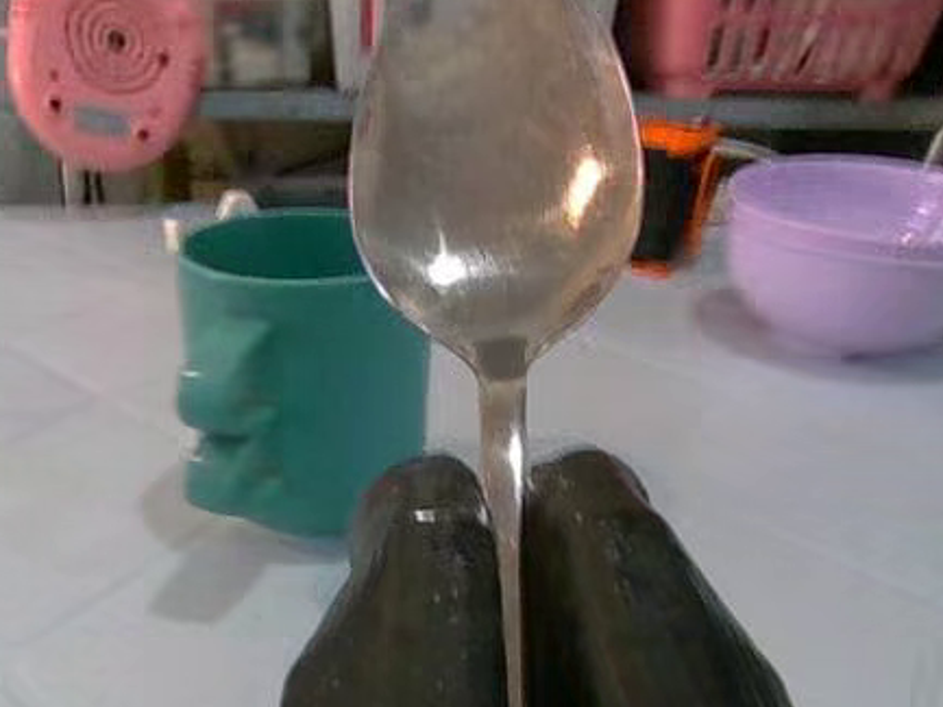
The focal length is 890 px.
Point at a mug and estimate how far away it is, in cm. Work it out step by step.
Pixel: (303, 377)
Opposite edges: (181, 371), (427, 371)
Size in pixels = 427 - 181 = 246 px
Real size ≈ 7.3 cm
Depth = focal length × real size / size in pixels = 890 × 7.3 / 246 = 26.4 cm
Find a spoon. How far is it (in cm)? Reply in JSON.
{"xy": [497, 142], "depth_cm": 11.7}
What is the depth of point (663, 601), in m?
0.066
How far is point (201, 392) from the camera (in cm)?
23.5
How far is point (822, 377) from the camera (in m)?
0.428
